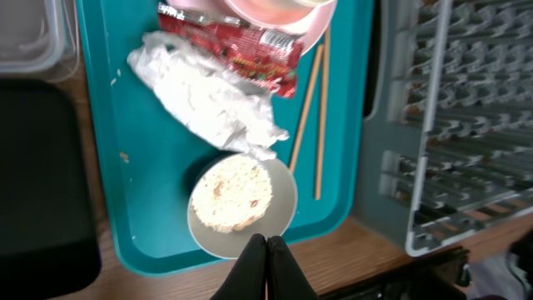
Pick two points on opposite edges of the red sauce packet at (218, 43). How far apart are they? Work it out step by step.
Real size ~ 12.8 cm
Opposite edges: (159, 23), (296, 69)
Size in the image = sqrt((296 - 159)**2 + (69 - 23)**2) = 145 px
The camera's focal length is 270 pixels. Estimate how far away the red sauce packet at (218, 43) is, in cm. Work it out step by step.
Depth = focal length * real size / size in the image = 270 * 12.8 / 145 = 23.8 cm
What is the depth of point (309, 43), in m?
0.293
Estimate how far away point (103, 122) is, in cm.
24.1
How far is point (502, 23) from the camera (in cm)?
40.9
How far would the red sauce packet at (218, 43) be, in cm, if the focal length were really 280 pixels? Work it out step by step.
Depth = focal length * real size / size in the image = 280 * 12.8 / 145 = 24.7 cm
